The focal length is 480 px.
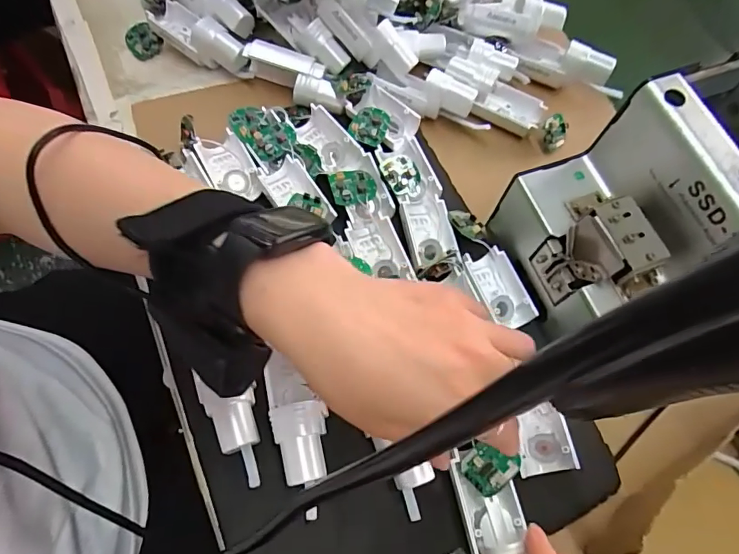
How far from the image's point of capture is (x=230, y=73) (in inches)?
16.49

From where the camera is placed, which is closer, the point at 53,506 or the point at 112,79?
the point at 53,506

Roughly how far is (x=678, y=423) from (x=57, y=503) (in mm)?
419

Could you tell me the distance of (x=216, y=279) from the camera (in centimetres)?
20.6

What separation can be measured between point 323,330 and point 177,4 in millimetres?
384

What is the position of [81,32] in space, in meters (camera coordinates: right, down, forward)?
(-0.264, -0.223, 0.437)

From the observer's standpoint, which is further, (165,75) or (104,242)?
(165,75)

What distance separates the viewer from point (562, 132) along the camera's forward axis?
0.423 meters

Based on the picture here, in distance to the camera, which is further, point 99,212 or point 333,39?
point 333,39

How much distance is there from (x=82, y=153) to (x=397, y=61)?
0.261 metres

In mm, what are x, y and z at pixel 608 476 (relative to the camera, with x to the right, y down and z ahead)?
(155, 130, 310)

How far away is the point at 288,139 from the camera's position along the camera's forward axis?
36.0cm

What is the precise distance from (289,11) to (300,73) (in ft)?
0.202

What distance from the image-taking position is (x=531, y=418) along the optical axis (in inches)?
12.34

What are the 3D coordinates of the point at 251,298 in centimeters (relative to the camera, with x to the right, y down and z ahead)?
(-4.8, 0.9, 19.4)

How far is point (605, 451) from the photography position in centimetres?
31.6

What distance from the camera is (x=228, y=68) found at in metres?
0.416

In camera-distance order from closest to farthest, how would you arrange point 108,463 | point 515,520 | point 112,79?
point 515,520, point 108,463, point 112,79

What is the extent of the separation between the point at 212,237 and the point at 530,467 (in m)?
0.242

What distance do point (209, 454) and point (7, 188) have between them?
0.185 meters

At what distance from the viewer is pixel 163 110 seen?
42.0cm

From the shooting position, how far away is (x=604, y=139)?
12.26 inches

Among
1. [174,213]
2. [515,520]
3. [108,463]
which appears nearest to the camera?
[174,213]
